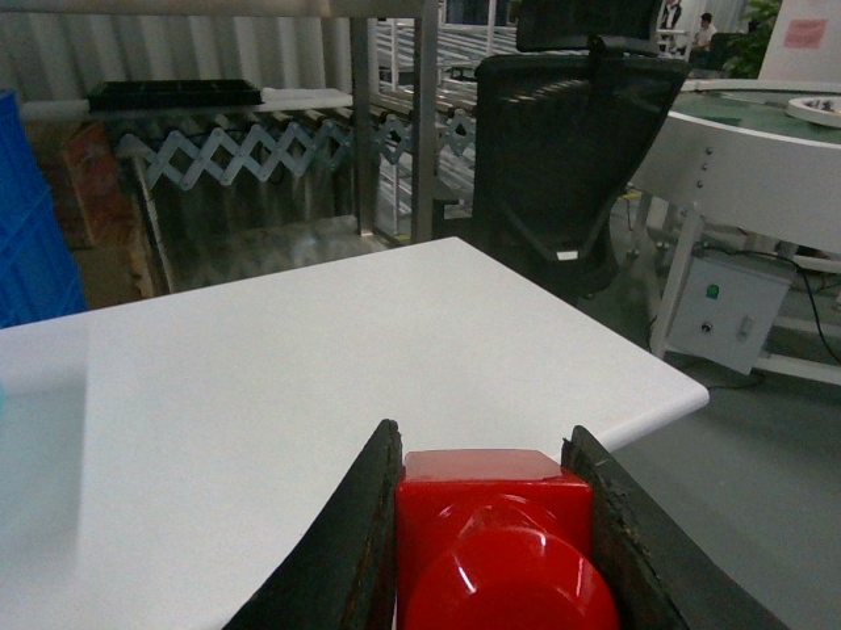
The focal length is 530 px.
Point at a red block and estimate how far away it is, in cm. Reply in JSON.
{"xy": [498, 526], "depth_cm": 7.2}
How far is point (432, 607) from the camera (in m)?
0.066
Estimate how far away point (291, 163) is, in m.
1.664
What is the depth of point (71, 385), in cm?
53.6
